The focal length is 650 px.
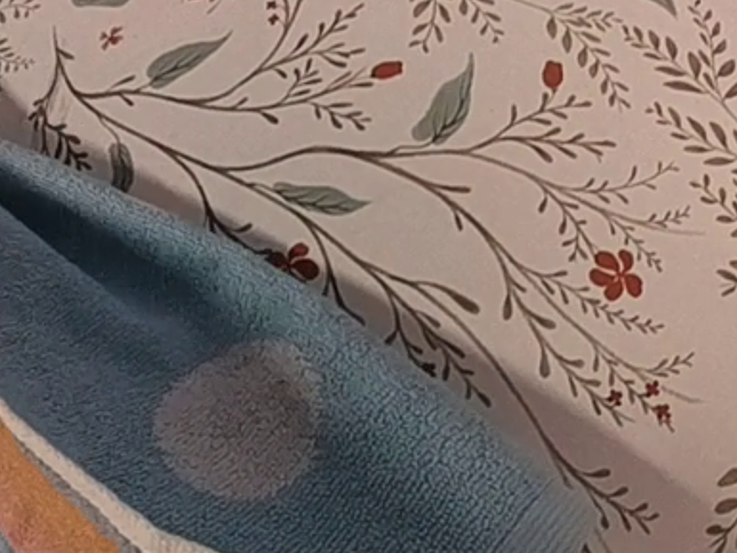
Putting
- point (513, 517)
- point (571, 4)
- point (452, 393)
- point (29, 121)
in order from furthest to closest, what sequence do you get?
point (29, 121) > point (571, 4) > point (452, 393) > point (513, 517)

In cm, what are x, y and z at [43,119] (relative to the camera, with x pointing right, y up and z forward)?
(-12.4, 6.1, 22.4)

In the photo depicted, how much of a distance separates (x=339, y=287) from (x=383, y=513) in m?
0.063

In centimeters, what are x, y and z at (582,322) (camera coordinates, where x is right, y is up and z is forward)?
(5.6, -1.2, 16.4)

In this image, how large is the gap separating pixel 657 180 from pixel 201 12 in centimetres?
16.4

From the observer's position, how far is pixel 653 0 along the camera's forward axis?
18.3 cm

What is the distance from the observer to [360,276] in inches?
7.10

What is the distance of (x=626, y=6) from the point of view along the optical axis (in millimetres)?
185

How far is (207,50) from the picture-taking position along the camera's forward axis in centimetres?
21.3

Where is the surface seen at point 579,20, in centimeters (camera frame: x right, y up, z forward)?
(6.5, 8.1, 18.7)

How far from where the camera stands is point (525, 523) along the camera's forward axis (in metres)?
0.143

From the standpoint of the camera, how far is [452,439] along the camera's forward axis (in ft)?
0.495

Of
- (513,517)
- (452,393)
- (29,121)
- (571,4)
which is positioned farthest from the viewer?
(29,121)

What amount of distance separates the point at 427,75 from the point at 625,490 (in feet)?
0.431

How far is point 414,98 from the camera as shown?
191 mm

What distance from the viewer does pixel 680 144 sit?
0.170 m

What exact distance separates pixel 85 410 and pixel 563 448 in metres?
0.130

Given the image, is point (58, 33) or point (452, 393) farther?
point (58, 33)

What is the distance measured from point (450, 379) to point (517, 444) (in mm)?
24

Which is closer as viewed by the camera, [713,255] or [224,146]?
[713,255]

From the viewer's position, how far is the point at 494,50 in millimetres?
190

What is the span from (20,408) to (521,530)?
0.143m
